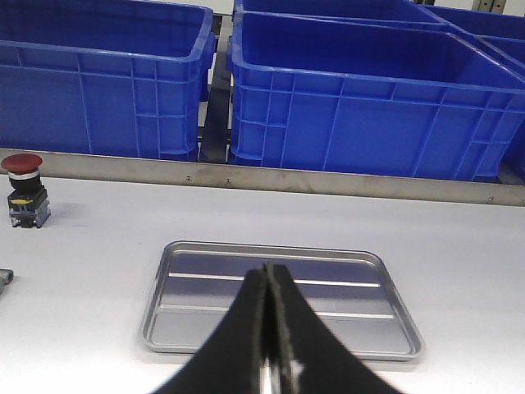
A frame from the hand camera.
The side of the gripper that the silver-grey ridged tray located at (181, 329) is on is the left.
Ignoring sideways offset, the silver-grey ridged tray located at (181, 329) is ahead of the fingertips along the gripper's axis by 18.0 cm.
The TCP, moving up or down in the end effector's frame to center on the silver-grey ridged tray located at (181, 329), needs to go 16.1 cm down.
